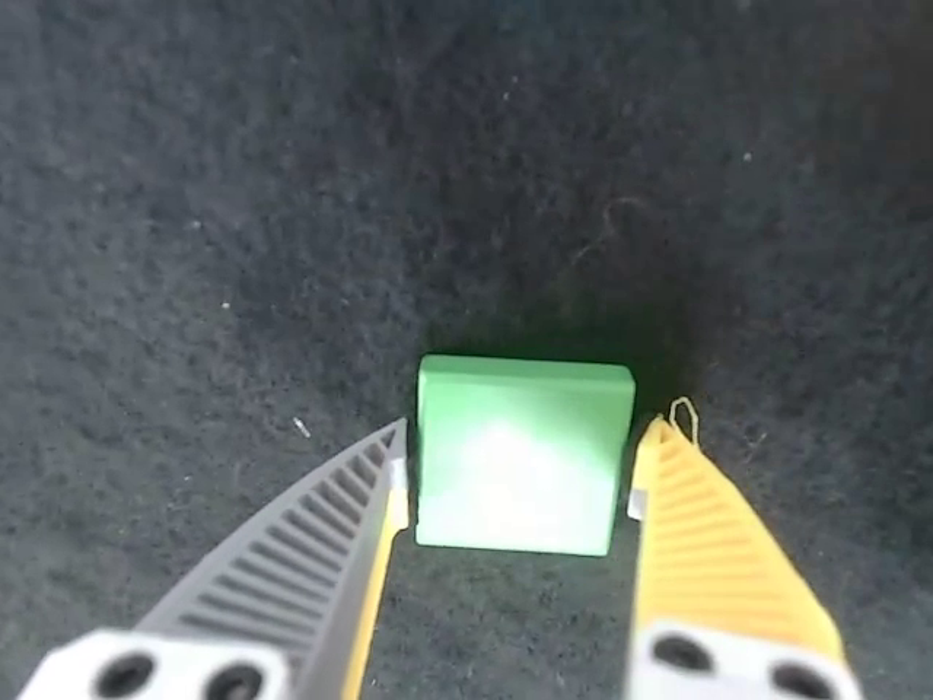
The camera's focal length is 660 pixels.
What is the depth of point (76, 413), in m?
0.13
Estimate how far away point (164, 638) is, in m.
0.07
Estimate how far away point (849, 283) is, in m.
0.10
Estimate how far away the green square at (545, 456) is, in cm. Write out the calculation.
Physical size ~ 3.4 cm
Opposite edges: (420, 448), (619, 461)
Size in pixels = sqrt((619 - 420)**2 + (461 - 448)**2) = 199 px
Distance from the camera = focal length * physical size / size in pixels = 660 * 3.4 / 199 = 11.3 cm
